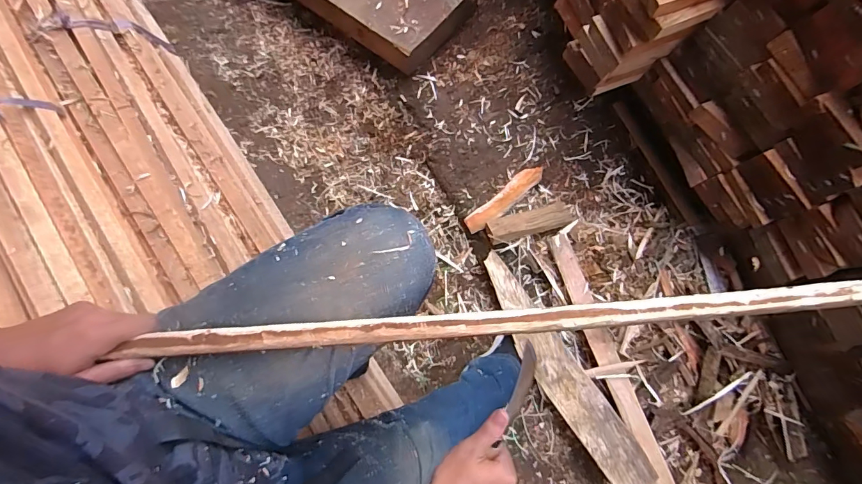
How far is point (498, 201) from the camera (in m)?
1.10
